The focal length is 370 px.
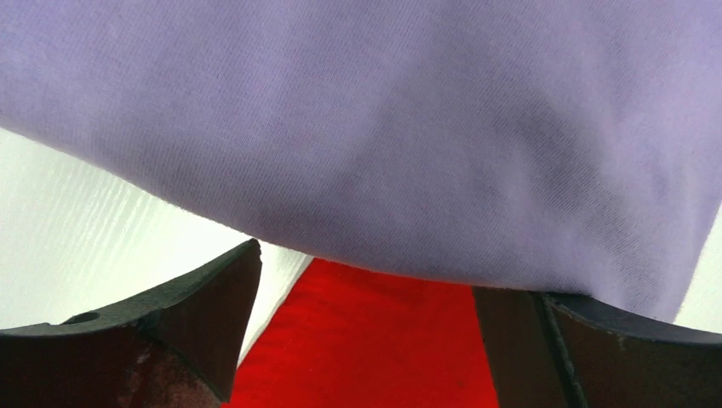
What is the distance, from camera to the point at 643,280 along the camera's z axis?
112 mm

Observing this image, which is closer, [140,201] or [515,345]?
[515,345]

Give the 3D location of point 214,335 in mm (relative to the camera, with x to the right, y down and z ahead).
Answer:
(-43, 36, 103)

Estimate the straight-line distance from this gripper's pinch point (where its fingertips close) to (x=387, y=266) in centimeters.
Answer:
4.2

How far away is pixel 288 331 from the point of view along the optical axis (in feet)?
0.657

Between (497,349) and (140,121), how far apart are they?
0.422ft

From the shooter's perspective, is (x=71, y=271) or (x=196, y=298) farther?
(x=71, y=271)

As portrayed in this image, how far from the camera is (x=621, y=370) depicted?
0.202 ft

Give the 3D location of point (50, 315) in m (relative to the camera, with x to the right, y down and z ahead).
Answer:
(-0.170, 0.058, 0.195)

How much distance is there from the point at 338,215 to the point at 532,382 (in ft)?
0.220

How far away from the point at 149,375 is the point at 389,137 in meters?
0.081

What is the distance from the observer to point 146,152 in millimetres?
104

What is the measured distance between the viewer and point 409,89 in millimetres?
108

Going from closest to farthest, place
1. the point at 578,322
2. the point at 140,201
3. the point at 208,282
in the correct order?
the point at 578,322
the point at 208,282
the point at 140,201

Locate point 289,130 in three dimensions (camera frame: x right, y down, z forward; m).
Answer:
(-0.022, -0.022, 0.103)

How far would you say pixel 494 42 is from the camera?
0.107 metres

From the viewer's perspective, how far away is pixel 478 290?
0.136m

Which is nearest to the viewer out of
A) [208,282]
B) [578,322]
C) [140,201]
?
[578,322]

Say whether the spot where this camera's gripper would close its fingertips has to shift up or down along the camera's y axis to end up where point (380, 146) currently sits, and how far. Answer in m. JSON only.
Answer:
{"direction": "up", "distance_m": 0.035}

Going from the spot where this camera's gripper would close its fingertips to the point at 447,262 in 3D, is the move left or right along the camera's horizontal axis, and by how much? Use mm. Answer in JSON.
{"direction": "right", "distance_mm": 24}

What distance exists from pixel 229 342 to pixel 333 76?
0.087 m

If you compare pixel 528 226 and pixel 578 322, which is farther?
pixel 528 226

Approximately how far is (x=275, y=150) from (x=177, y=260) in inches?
4.90

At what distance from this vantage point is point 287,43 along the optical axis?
0.357 feet

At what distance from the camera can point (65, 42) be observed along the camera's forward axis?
105 mm

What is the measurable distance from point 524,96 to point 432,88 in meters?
0.027

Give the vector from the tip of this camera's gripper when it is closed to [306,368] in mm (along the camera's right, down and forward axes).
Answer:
(-33, 73, 56)
